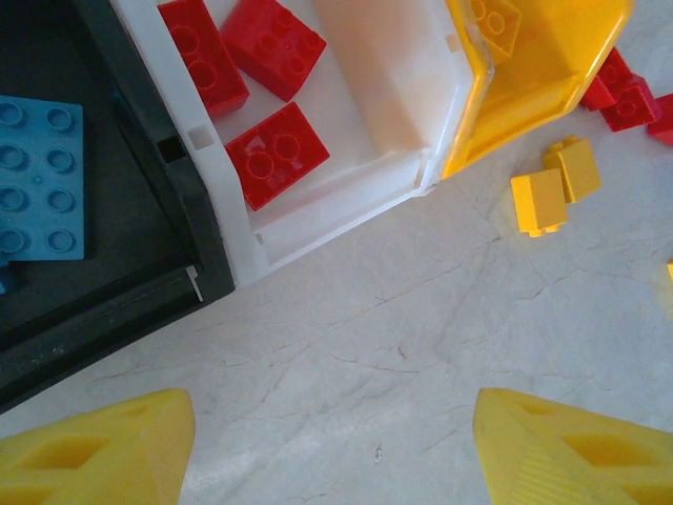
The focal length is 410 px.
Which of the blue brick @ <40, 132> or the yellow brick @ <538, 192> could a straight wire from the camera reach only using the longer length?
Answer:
the yellow brick
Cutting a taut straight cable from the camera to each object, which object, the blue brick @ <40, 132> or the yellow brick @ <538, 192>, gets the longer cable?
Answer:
the yellow brick
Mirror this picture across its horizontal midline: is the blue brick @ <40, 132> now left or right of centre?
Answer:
left
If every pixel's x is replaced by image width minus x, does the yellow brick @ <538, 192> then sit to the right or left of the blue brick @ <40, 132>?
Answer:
left
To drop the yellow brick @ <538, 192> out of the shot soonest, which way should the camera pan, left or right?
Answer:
left
